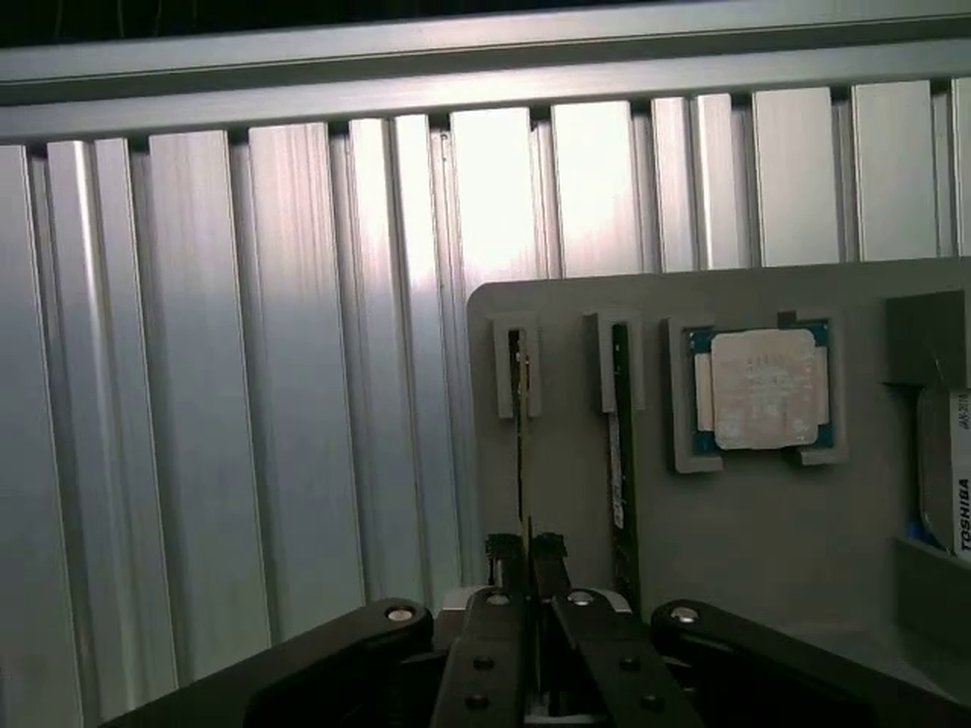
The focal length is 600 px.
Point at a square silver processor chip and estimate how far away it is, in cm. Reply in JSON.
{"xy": [765, 389], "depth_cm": 21.6}
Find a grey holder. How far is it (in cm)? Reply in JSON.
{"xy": [759, 531], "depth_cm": 23.0}
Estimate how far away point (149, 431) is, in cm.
23.5
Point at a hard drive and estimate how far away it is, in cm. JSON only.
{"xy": [956, 501], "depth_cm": 20.5}
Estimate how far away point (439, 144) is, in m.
0.238
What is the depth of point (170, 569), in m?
0.236
